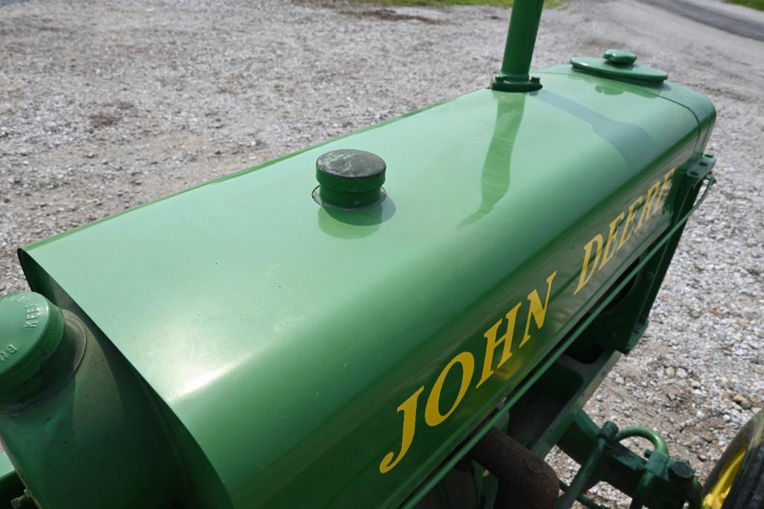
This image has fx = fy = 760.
I'm curious how wide the round metal cap at x=349, y=177 is.
Measured across, the round metal cap at x=349, y=177 comes to 0.084 m.
Can you estimate how long the fuel tank cap at x=619, y=67 is?
The object referred to as the fuel tank cap at x=619, y=67 is roughly 0.202 m long.
In terms of distance to the camera, which is greater: the round metal cap at x=349, y=177 or the fuel tank cap at x=619, y=67?
Of the two, the round metal cap at x=349, y=177 and the fuel tank cap at x=619, y=67, the farther is the fuel tank cap.
What is the true 3D distance from the fuel tank cap at x=619, y=67 to the yellow john deere lettering at x=468, y=371?
The estimated distance from the yellow john deere lettering at x=468, y=371 to the fuel tank cap at x=619, y=67 is 0.924 m.
